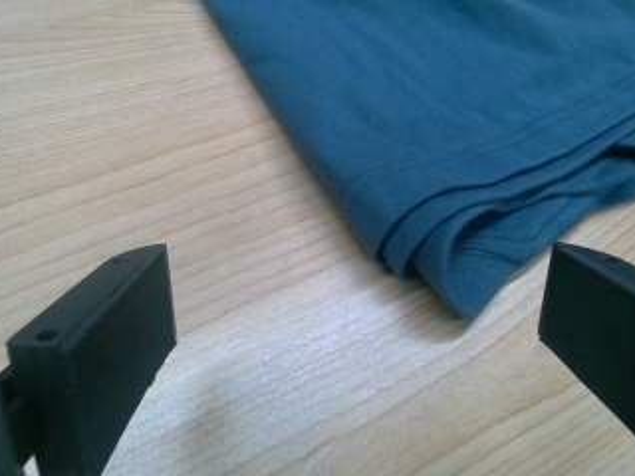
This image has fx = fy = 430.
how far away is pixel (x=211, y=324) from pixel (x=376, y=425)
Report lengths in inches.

2 inches

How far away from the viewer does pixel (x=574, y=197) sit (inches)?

6 inches

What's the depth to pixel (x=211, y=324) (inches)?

5 inches

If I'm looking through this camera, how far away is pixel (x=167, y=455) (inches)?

5 inches

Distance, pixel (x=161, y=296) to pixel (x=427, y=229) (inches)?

3 inches

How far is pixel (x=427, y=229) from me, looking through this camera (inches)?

5 inches

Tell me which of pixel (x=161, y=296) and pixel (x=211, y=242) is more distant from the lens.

Pixel (x=211, y=242)

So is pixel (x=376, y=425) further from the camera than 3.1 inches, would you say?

Yes

